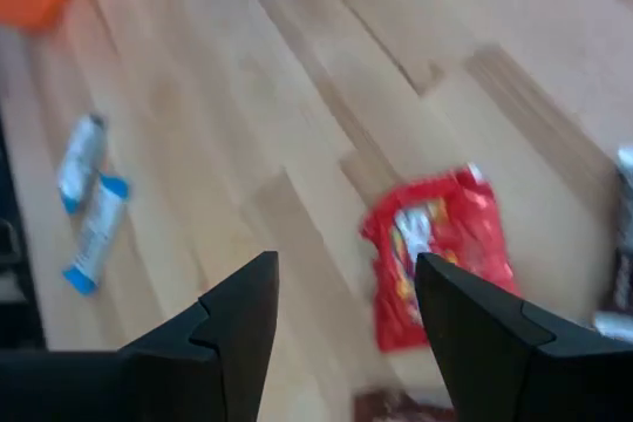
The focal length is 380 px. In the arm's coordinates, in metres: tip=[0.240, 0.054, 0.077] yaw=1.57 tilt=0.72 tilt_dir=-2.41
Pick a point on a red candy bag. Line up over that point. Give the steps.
Red candy bag: at (436, 217)
Going straight down, the gripper lands at: (436, 271)
Offset right in the picture ≈ 0.004 m
Offset up in the picture ≈ 0.025 m
Picture right, in the arm's axes = (cos(yaw), sin(yaw)) = (cos(1.57), sin(1.57)) = (0.001, 1.000)
Picture up, in the arm's axes = (-sin(yaw), cos(yaw)) = (-1.000, 0.001)
Move = offset right × picture right + offset up × picture up = 0.004 × (0.001, 1.000) + 0.025 × (-1.000, 0.001) = (-0.025, 0.004) m
Goal = tip + move = (0.240, 0.054) + (-0.025, 0.004) = (0.215, 0.058) m
Distance to move = √((-0.025)² + 0.004²) = 0.025 m
Lined up to begin with (within 0.02 m)? 0.025 ≥ 0.02, so no
